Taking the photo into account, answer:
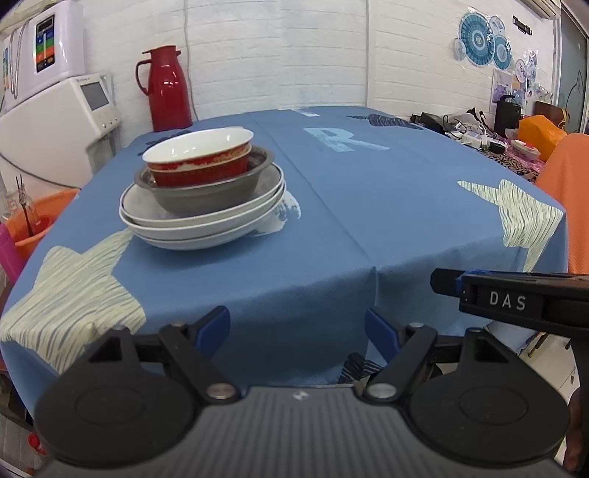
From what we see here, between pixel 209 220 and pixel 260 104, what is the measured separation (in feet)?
2.78

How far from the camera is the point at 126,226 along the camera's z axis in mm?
289

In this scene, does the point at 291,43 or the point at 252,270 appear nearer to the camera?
the point at 252,270

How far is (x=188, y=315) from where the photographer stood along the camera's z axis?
19.0 centimetres

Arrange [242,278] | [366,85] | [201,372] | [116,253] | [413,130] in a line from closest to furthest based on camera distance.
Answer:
[201,372] → [242,278] → [116,253] → [413,130] → [366,85]

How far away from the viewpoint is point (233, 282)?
0.21 metres

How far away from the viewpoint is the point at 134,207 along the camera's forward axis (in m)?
0.23

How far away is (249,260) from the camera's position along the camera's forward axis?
0.24 meters

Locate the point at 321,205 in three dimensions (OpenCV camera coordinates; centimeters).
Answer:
(2.0, -4.4, 31.3)

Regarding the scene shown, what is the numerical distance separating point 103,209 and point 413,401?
438mm

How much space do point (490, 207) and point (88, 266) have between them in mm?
506

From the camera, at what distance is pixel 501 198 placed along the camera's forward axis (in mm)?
344

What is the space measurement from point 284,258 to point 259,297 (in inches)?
1.91

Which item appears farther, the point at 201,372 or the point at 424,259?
the point at 424,259

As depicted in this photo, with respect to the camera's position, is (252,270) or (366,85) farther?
(366,85)

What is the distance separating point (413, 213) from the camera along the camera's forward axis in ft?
0.98

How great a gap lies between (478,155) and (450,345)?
0.59 metres

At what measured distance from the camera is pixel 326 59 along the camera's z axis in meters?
0.86

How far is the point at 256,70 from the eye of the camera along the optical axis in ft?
2.69

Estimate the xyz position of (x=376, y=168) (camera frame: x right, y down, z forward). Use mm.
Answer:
(113, -119, 410)

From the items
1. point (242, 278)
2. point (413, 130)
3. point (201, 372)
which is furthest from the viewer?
point (413, 130)

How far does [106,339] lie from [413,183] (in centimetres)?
39.1

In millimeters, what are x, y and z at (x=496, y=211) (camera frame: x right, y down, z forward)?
(263, -45, 307)
